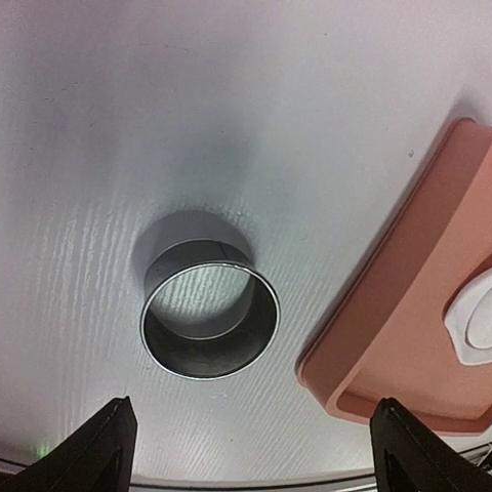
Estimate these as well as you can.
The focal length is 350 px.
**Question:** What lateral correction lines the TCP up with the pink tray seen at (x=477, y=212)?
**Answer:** 16.0 centimeters right.

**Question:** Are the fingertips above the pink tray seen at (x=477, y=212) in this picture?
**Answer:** No.

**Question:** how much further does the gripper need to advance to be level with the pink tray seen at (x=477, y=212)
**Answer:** About 14.7 centimeters.

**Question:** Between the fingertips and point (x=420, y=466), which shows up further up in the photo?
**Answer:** The fingertips.

